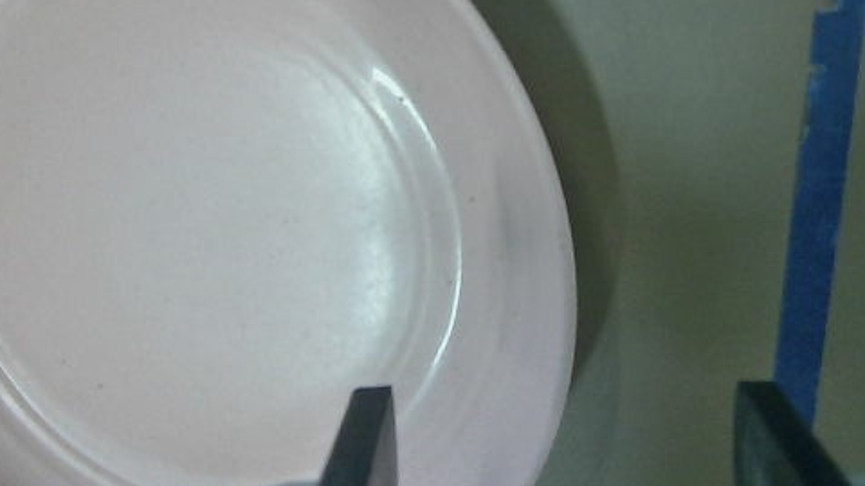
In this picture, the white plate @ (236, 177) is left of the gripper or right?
Left
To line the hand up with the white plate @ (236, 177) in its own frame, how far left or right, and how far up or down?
Left: 7.7 centimeters / up: 3.9 centimeters
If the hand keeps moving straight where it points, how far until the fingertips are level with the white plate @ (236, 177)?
5.0 centimeters
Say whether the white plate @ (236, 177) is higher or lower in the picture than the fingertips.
Higher
